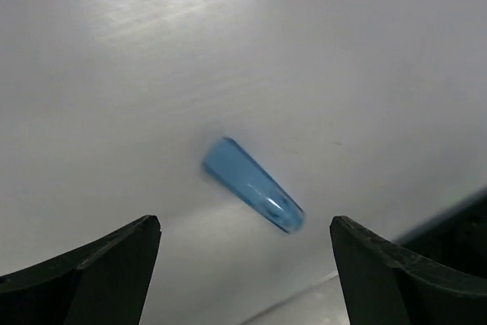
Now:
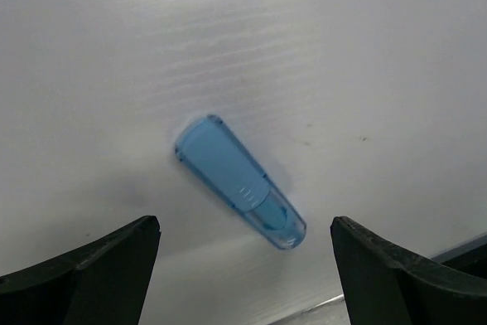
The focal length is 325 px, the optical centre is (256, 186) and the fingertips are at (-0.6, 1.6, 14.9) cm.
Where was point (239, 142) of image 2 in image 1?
[247, 155]
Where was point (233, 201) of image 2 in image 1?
[247, 197]
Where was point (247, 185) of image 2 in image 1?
[256, 185]
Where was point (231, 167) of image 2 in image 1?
[243, 173]
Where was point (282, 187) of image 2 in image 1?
[281, 185]
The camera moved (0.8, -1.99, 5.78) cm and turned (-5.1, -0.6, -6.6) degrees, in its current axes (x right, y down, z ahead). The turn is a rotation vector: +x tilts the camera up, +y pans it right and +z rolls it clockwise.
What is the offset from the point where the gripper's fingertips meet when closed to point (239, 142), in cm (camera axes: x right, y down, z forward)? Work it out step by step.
Same point in image 1: (247, 155)
Lens distortion: small
Corrected for the turn = (247, 155) rotated by (5.1, 0.6, 6.6) degrees = (256, 125)
Disparity in x = 256 - 239 = 17 px
Pixels from centre = 256 - 256 = 0 px
Depth = (focal length * move right - pixels from centre * move ahead) / disparity = (325 * 0.8 - 0 * 5.78) / 17 = (260 - 0) / 17 = 260 / 17 = 15.3 cm
Right of the camera = (x - centre x) * depth / focal length = (239 - 256) * 15.3 / 325 = -0.8 cm
Down from the camera = (y - centre y) * depth / focal length = (142 - 186) * 15.3 / 325 = -2.1 cm
From the fingertips = (right, down, depth) - fingertips = (-0.8, -2.1, 15.3) - (-0.6, 1.6, 14.9) = (-0.2, -3.7, 0.4) cm
Between the fingers? no
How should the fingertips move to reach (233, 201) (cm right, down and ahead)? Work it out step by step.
Same point in image 1: (247, 197)
Lens distortion: small
Corrected for the turn = (247, 197) rotated by (5.1, 0.6, 6.6) degrees = (251, 167)
Disparity in y = 167 - 201 = -34 px
Pixels from centre = 167 - 186 = -19 px
Depth = (focal length * move down - pixels from centre * move ahead) / disparity = (325 * (-1.99) - (-19) * 5.78) / (-34) = (-646.75 - (-109.82)) / (-34) = -536.93 / (-34) = 15.8 cm
Right of the camera = (x - centre x) * depth / focal length = (233 - 256) * 15.8 / 325 = -1.1 cm
Down from the camera = (y - centre y) * depth / focal length = (201 - 186) * 15.8 / 325 = 0.7 cm
From the fingertips = (right, down, depth) - fingertips = (-1.1, 0.7, 15.8) - (-0.6, 1.6, 14.9) = (-0.5, -0.9, 0.9) cm
Between the fingers? maybe
